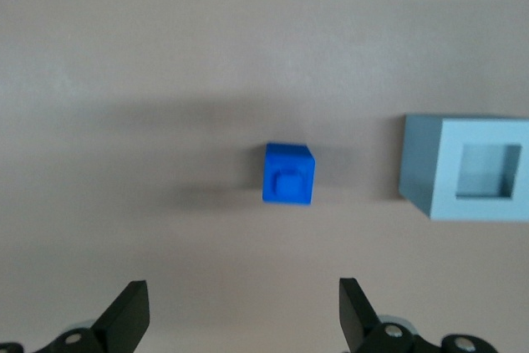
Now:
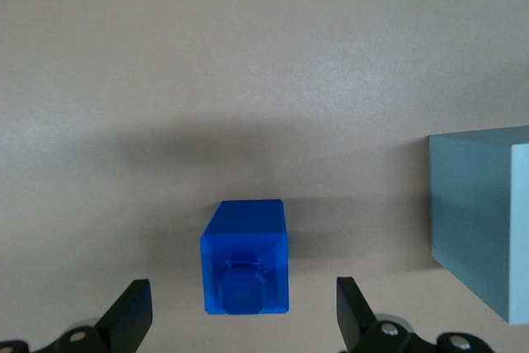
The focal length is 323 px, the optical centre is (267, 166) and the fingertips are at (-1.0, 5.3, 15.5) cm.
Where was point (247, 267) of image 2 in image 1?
[291, 174]
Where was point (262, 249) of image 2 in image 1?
[302, 165]
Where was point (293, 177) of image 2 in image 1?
[316, 132]
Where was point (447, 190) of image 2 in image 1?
[411, 148]
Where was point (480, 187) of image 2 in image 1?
[427, 144]
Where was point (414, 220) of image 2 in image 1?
[390, 166]
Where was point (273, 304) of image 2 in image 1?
[304, 196]
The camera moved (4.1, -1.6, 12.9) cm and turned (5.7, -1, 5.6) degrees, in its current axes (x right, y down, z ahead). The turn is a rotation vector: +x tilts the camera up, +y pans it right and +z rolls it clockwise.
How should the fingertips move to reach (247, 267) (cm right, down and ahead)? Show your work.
Match in image 1: (291, 174)
Lens distortion: small
Without the rotation = (291, 174) rotated by (-5.7, 1, -5.6) degrees = (299, 204)
Parallax in y = 204 − 267 = -63 px
Pixels from centre = 204 − 166 = 38 px
Depth = (focal length × move down − pixels from centre × move ahead) / parallax = (323 × (-1.6) − 38 × 12.9) / (-63) = (-516.8 − 490.2) / (-63) = -1007 / (-63) = 16.0 cm
Right of the camera = (x − centre x) × depth / focal length = (247 − 267) × 16.0 / 323 = -1.0 cm
Down from the camera = (y − centre y) × depth / focal length = (267 − 166) × 16.0 / 323 = 5.0 cm
Offset = (right, down, depth) − fingertips = (-1.0, 5.0, 16.0) − (-1.0, 5.3, 15.5) = (0.0, -0.3, 0.5) cm
Would the fingertips close on that exact spot? maybe
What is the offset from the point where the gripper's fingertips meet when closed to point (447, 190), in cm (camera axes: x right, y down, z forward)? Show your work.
Match in image 1: (411, 148)
Lens distortion: small
Without the rotation = (411, 148) rotated by (-5.7, 1, -5.6) degrees = (417, 166)
Parallax in x = 417 − 447 = -30 px
Pixels from centre = 417 − 267 = 150 px
Depth = (focal length × move right − pixels from centre × move ahead) / parallax = (323 × 4.1 − 150 × 12.9) / (-30) = (1324.3 − 1935) / (-30) = -610.7 / (-30) = 20.4 cm
Right of the camera ≈ 11.5 cm
Down from the camera ≈ 1.6 cm
Offset = (right, down, depth) − fingertips = (11.5, 1.6, 20.4) − (-1.0, 5.3, 15.5) = (12.5, -3.7, 4.9) cm
Would the fingertips close on that exact spot? no
